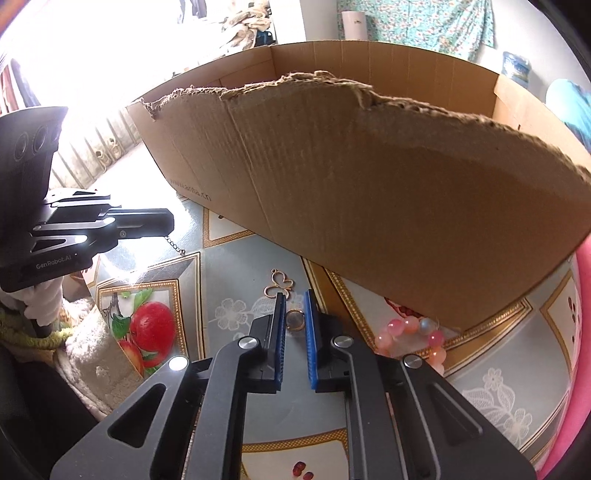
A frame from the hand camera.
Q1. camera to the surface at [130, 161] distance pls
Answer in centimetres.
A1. Around 152.8 centimetres.

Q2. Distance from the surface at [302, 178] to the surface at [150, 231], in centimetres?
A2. Roughly 11.8 centimetres.

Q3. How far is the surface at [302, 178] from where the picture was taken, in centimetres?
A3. I'd say 8.9 centimetres.

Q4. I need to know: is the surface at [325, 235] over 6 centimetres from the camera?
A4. yes

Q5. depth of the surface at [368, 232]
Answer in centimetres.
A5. 9.0 centimetres, roughly.

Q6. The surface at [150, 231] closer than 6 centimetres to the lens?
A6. no

